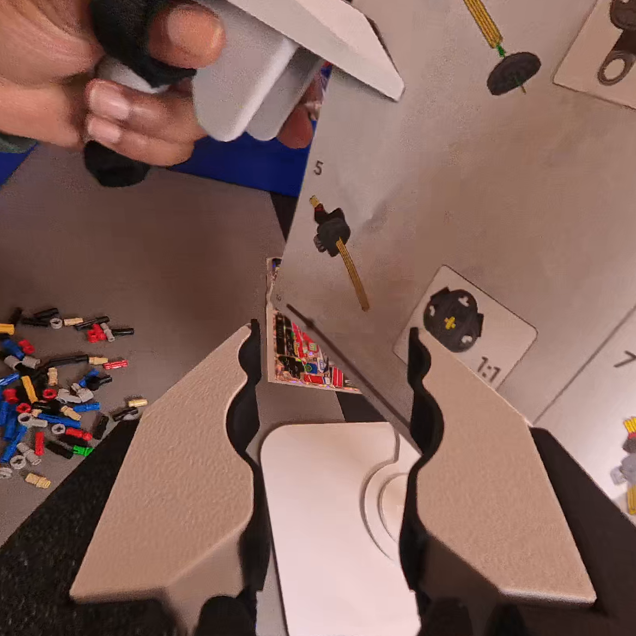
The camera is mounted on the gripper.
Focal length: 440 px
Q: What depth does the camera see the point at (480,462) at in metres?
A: 0.078 m.
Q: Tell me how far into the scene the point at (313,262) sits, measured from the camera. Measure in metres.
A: 0.204 m.
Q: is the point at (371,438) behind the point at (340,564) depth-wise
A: Yep.
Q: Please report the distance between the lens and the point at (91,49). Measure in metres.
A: 0.191 m.
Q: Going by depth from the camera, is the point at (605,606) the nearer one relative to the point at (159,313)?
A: Yep.
